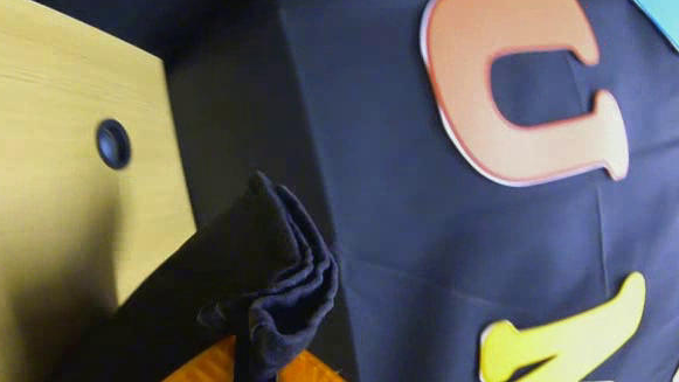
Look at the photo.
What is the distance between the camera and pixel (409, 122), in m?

0.40 meters.

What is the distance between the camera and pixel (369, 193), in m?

0.40 meters.

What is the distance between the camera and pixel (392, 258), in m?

0.40 meters.

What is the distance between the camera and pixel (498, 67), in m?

0.40 meters.

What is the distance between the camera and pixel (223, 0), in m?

0.43 meters.

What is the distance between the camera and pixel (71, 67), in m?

0.26 meters.

